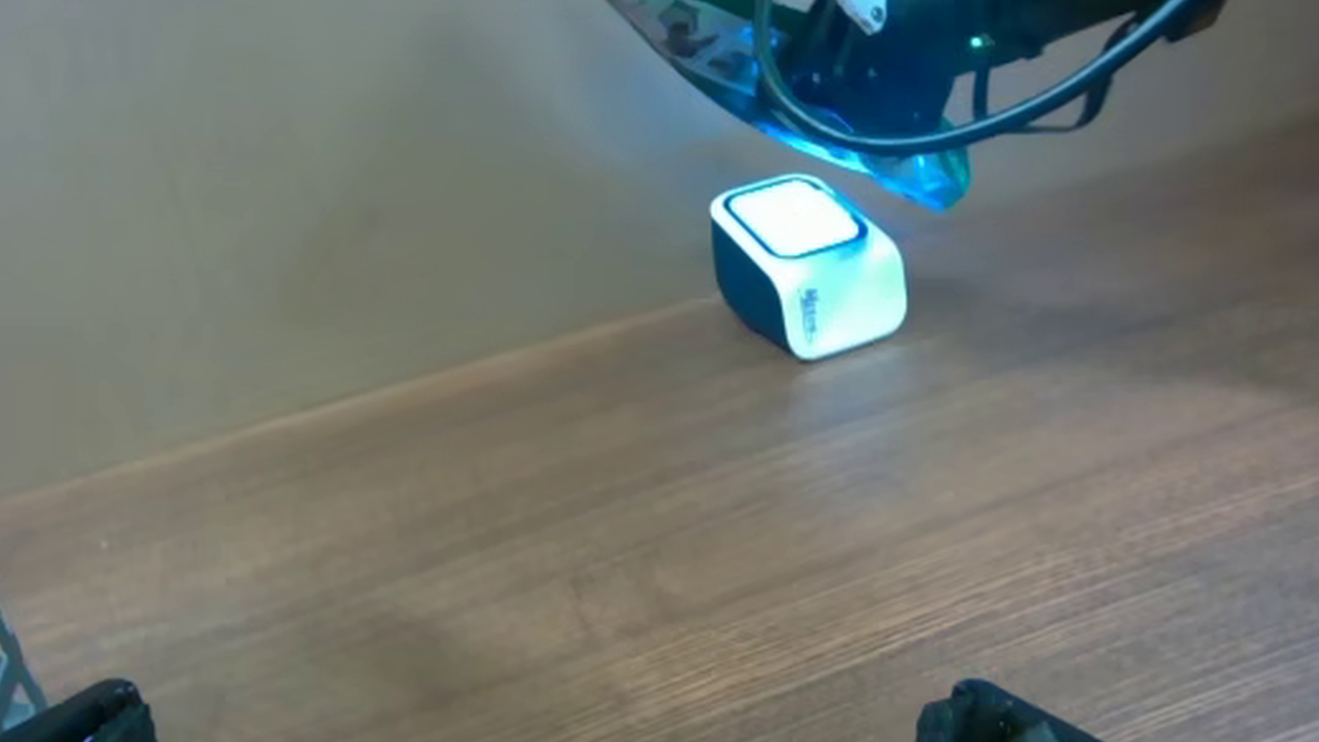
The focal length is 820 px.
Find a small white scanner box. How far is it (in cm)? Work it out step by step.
Position in the image: (808, 264)
Edge pixels: (719, 291), (889, 240)
Apparent span = √((889 − 719)² + (291 − 240)²) = 177 px
Real span ≈ 11.7 cm
Distance from the camera = focal length × real span ÷ apparent span = 820 × 11.7 ÷ 177 = 54.2 cm
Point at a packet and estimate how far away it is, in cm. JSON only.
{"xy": [755, 49], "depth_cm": 38.3}
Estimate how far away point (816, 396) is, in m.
0.492
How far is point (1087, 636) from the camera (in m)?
0.303
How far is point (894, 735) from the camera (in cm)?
28.4
